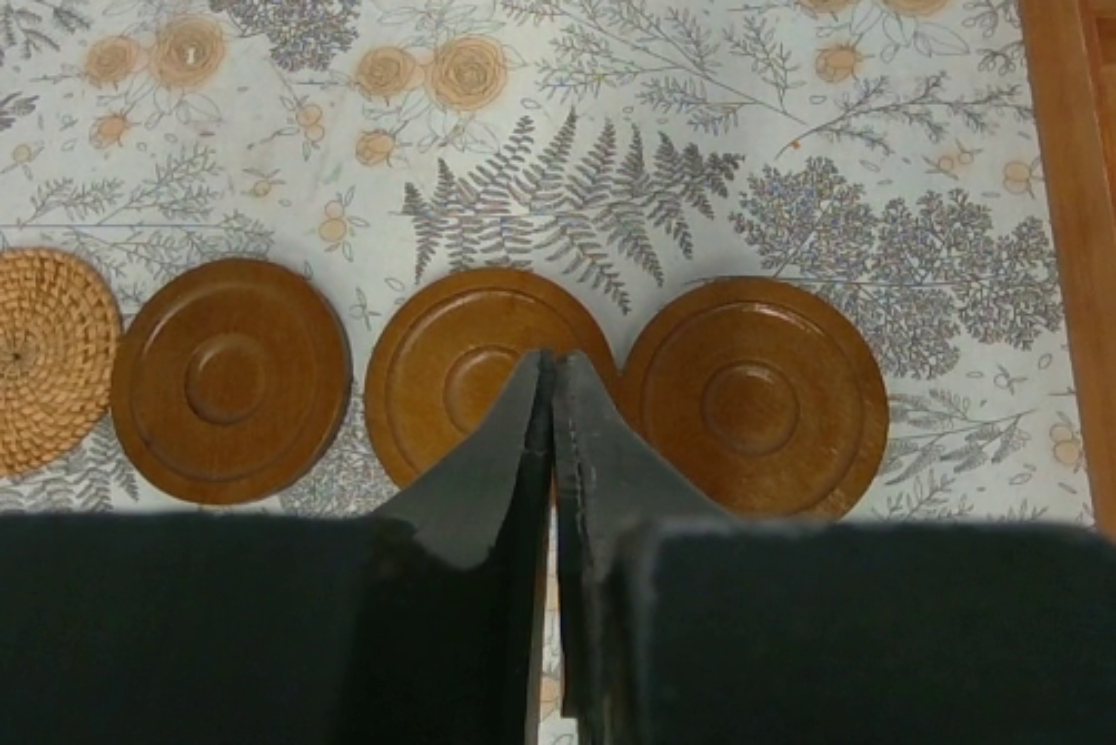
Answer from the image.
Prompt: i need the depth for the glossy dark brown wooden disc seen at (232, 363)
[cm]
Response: 39.1 cm

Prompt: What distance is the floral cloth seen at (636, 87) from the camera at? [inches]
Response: 16.1 in

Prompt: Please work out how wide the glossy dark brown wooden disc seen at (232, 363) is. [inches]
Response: 4.2 in

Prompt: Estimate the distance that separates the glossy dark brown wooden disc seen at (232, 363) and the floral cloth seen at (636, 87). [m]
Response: 0.224 m

